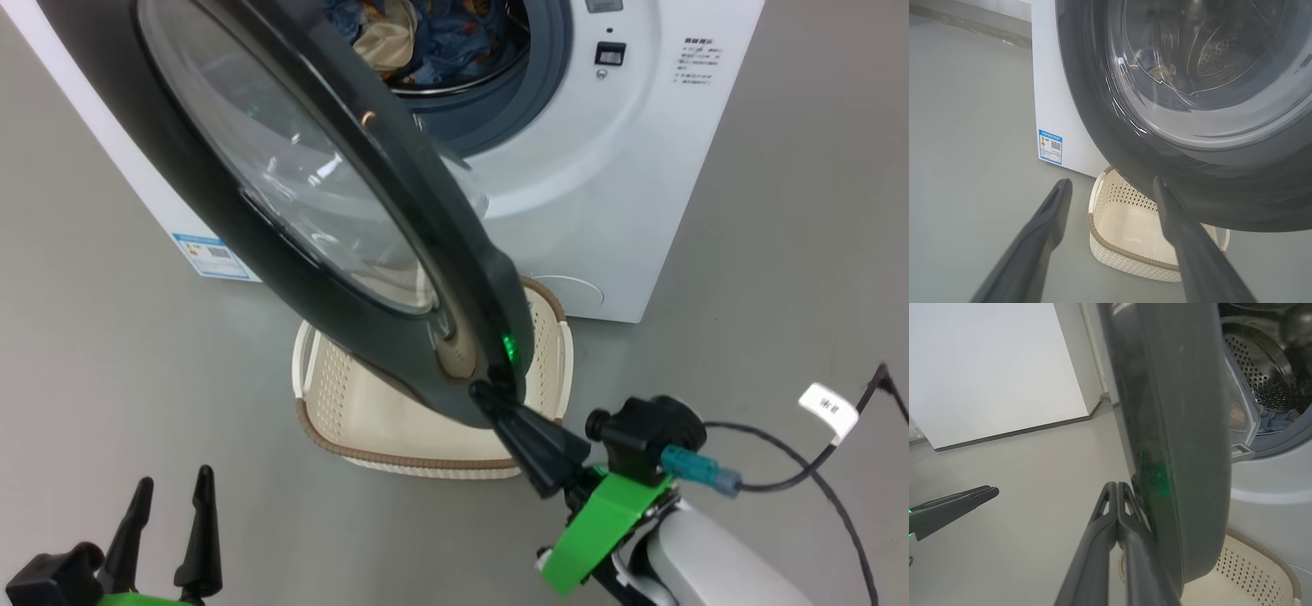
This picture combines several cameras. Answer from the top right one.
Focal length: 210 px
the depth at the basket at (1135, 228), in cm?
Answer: The basket at (1135, 228) sits about 53.3 cm away.
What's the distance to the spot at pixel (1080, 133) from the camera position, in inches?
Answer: The spot at pixel (1080, 133) sits about 19.3 in away.
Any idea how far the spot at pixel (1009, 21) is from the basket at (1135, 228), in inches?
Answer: Roughly 45.1 in.
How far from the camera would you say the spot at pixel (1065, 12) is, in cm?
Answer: Roughly 30.9 cm from the viewpoint.
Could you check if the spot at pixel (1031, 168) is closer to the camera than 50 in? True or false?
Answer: True
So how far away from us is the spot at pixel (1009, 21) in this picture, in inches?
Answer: The depth is 40.2 in.
